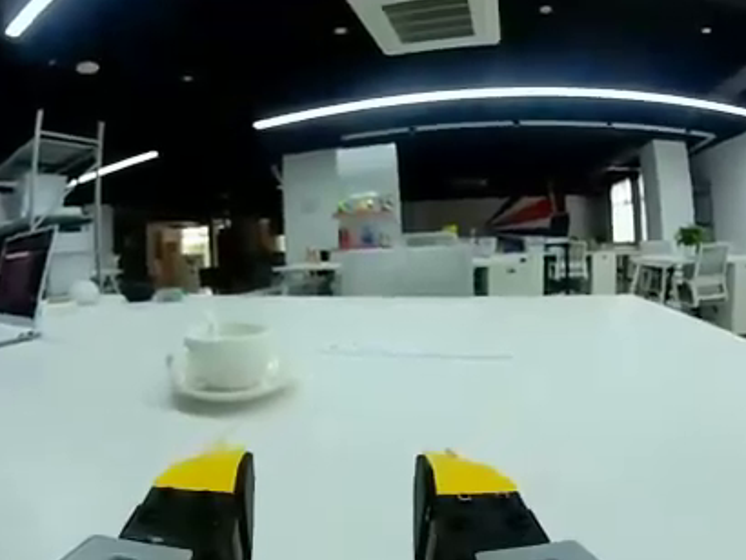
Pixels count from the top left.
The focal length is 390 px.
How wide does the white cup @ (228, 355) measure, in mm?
roughly 87 mm
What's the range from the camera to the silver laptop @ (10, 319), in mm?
It's 701 mm away.
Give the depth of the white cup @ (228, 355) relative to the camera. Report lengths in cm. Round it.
It's 37 cm away.
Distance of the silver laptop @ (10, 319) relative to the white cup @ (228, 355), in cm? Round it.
It's about 77 cm.
